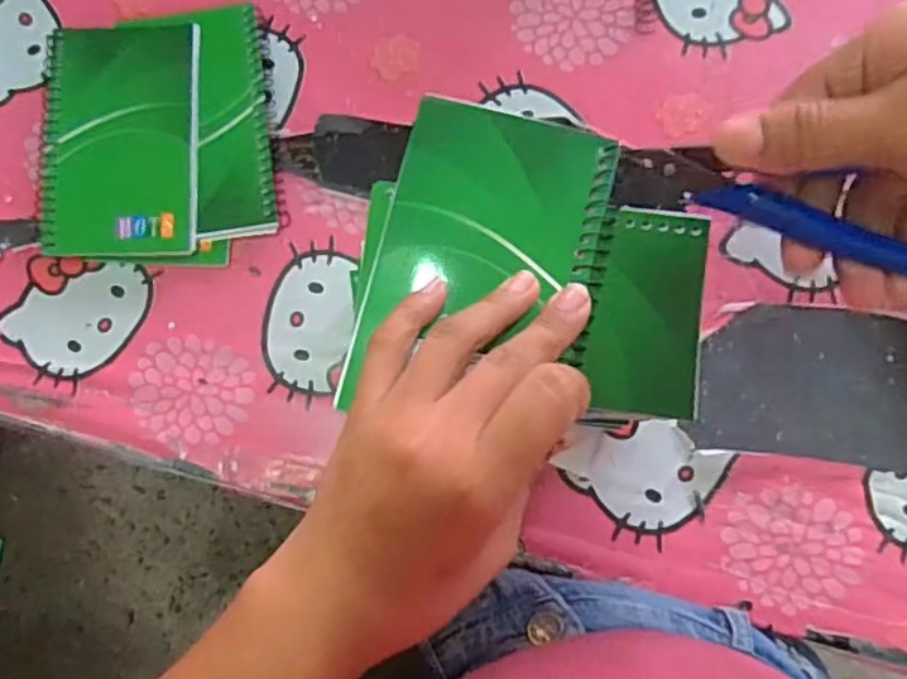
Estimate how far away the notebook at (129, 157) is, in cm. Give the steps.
Opposite edges: (118, 25), (118, 259)
True size ≈ 12.7 cm
Apparent size = 259 - 25 = 234 px
Focal length ≈ 740 px
Depth = focal length · true size / apparent size = 740 · 12.7 / 234 = 40.2 cm
